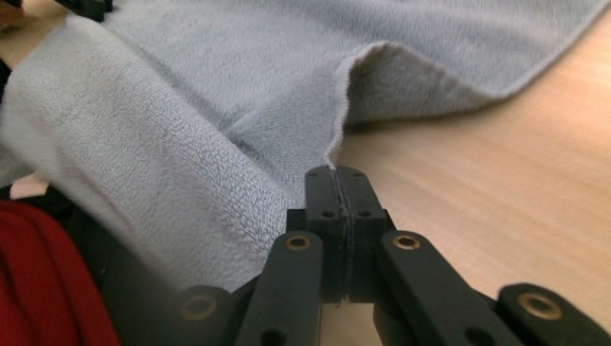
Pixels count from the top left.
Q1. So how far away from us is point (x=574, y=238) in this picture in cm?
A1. 13.7

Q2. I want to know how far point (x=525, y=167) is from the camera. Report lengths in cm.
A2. 15.7

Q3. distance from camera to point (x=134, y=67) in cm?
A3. 21.1

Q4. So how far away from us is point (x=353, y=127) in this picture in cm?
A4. 19.8

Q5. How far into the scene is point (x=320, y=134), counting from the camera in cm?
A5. 15.7

